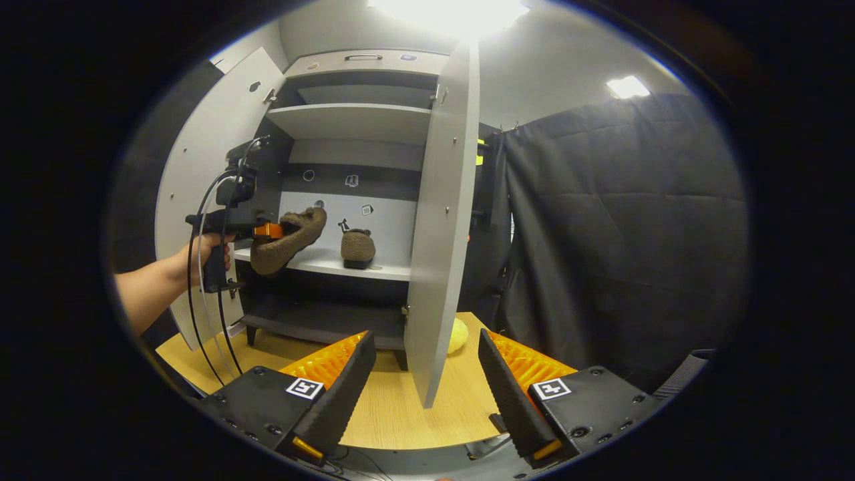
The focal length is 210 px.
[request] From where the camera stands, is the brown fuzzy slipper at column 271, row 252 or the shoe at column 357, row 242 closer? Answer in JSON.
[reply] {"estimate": "brown fuzzy slipper"}
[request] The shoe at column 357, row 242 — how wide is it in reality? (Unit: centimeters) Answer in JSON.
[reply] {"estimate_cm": 7.6}
